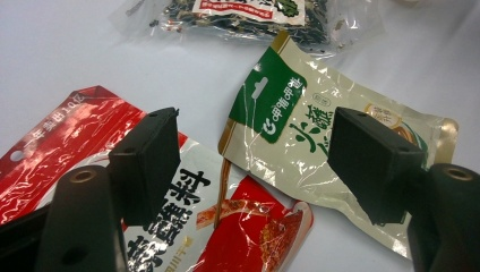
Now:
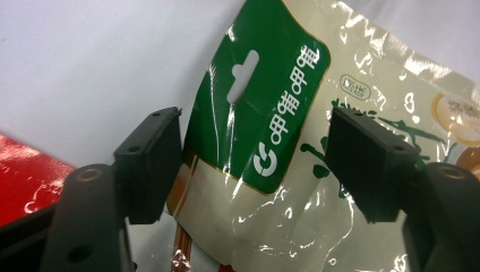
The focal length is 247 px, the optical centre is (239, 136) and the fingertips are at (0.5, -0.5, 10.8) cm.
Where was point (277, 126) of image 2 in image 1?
[276, 112]
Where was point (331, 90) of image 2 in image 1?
[307, 99]
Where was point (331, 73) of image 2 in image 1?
[307, 91]
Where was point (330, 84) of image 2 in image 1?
[306, 97]
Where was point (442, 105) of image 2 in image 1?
[370, 109]
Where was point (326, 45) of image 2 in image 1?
[304, 78]
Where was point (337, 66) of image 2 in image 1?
[311, 88]
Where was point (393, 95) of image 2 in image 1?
[344, 104]
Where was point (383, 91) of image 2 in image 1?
[338, 102]
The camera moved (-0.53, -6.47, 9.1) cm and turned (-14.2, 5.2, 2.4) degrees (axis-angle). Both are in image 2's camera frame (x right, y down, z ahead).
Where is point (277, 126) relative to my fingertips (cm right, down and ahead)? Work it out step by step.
Same point in image 1: (276, 112)
Lens distortion: small
With the camera's turn undone = (276, 112) rotated by (14.2, -5.2, -2.4) degrees = (252, 47)
Shift in y = 47 - 126 = -79 px
Pixels from centre = 47 - 136 = -89 px
Depth = (focal length * move down - pixels from centre * move ahead) / shift = (247 * (-6.47) - (-89) * 9.1) / (-79) = (-1598.09 - (-809.9)) / (-79) = -788.19 / (-79) = 10.0 cm
Right of the camera = (x - centre x) * depth / focal length = (277 - 239) * 10.0 / 247 = 1.5 cm
Down from the camera = (y - centre y) * depth / focal length = (126 - 136) * 10.0 / 247 = -0.4 cm
From the fingertips = (right, down, depth) - fingertips = (1.5, -0.4, 10.0) - (0.5, -0.5, 10.8) = (1.0, 0.1, -0.8) cm
Between the fingers? yes
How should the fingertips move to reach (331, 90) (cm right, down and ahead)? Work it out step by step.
Same point in image 1: (307, 99)
Lens distortion: small
With the camera's turn undone = (307, 99) rotated by (14.2, -5.2, -2.4) degrees = (284, 32)
Shift in y = 32 - 90 = -58 px
Pixels from centre = 32 - 136 = -104 px
Depth = (focal length * move down - pixels from centre * move ahead) / shift = (247 * (-6.47) - (-104) * 9.1) / (-58) = (-1598.09 - (-946.4)) / (-58) = -651.69 / (-58) = 11.2 cm
Right of the camera = (x - centre x) * depth / focal length = (331 - 239) * 11.2 / 247 = 4.2 cm
Down from the camera = (y - centre y) * depth / focal length = (90 - 136) * 11.2 / 247 = -2.1 cm
From the fingertips = (right, down, depth) - fingertips = (4.2, -2.1, 11.2) - (0.5, -0.5, 10.8) = (3.7, -1.6, 0.4) cm
Between the fingers? maybe
